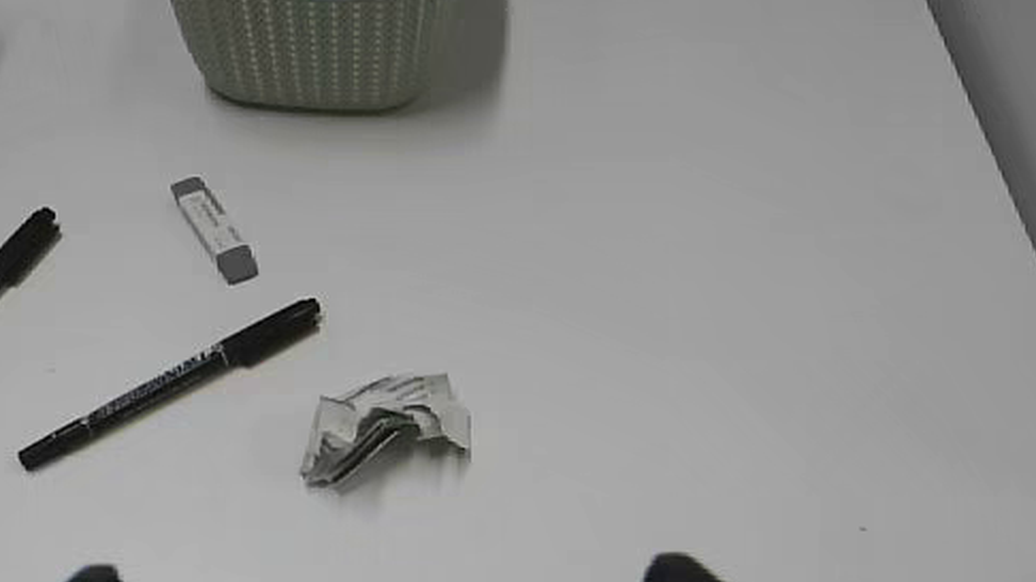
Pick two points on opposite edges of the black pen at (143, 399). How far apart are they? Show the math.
Actual size ≈ 13.7 cm
Edge pixels: (20, 461), (319, 311)
Apparent size = √((319 − 20)² + (461 − 311)²) = 335 px
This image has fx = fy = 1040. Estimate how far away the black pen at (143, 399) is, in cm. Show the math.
Depth = focal length × actual size / apparent size = 1040 × 13.7 / 335 = 42.5 cm
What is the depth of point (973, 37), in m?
0.612
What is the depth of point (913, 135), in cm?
55.4
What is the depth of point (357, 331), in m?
0.458
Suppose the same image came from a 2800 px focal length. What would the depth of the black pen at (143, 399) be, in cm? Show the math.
Depth = focal length × actual size / apparent size = 2800 × 13.7 / 335 = 114.5 cm
